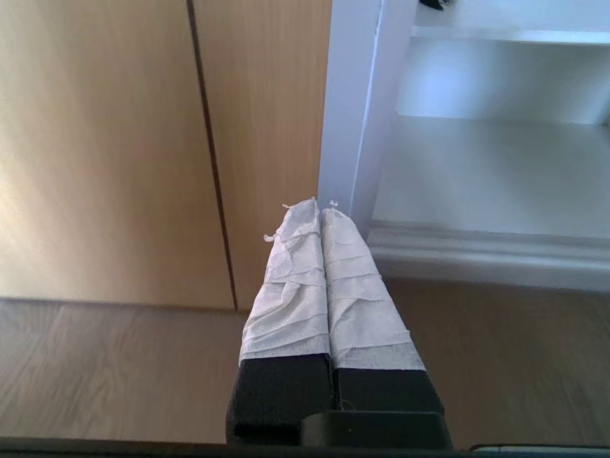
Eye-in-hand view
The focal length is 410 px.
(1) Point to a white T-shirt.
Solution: No white T-shirt in view, so I can't say.
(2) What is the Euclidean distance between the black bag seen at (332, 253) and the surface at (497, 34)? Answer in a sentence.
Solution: I can't find the black bag in this picture.
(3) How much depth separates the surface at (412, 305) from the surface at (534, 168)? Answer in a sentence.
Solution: It's 9 inches deeper.
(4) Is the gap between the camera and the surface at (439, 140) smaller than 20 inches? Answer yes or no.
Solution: No.
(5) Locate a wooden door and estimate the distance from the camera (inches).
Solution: (124, 158), 24 inches
